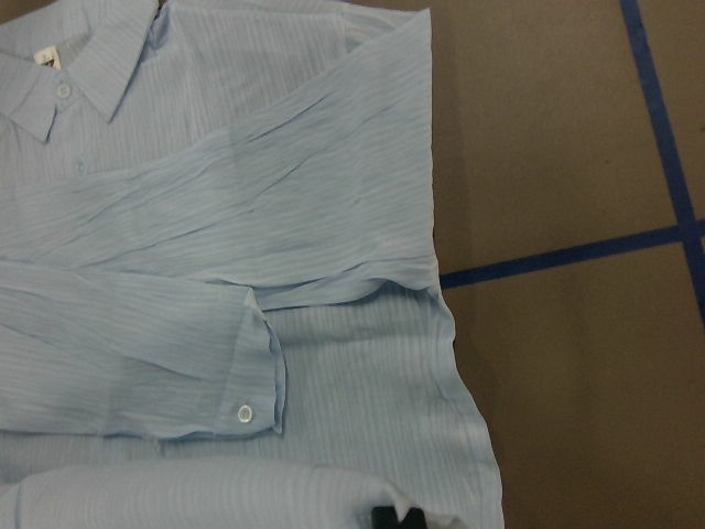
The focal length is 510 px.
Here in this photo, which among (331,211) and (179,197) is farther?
(179,197)

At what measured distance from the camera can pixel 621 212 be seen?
0.31 metres

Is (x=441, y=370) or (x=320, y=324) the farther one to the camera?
(x=320, y=324)

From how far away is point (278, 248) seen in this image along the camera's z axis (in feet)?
1.21

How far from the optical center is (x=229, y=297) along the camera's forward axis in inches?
14.74

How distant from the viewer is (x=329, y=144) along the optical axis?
0.36 m

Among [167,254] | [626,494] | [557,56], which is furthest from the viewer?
[167,254]

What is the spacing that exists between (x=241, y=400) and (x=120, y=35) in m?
0.31

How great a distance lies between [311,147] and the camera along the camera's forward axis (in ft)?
1.20

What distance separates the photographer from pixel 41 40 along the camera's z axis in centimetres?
44.1

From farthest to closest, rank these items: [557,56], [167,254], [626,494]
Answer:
1. [167,254]
2. [557,56]
3. [626,494]

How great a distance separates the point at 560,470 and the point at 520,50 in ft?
0.88

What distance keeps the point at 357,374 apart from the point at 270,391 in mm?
65

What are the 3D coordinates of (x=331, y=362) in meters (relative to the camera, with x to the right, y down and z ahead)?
(-0.016, 0.069, 0.352)

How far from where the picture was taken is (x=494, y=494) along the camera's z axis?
0.32 meters

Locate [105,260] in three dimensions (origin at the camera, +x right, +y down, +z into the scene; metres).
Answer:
(-0.199, -0.002, 0.408)

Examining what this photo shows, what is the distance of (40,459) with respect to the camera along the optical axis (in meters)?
0.41

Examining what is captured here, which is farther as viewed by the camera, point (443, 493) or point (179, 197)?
point (179, 197)

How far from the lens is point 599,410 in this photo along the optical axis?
1.006 feet

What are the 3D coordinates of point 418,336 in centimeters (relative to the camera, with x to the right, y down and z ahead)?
(4.2, 4.9, 33.6)

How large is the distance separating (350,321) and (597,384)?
0.16 meters

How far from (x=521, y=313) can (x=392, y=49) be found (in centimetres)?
19.8
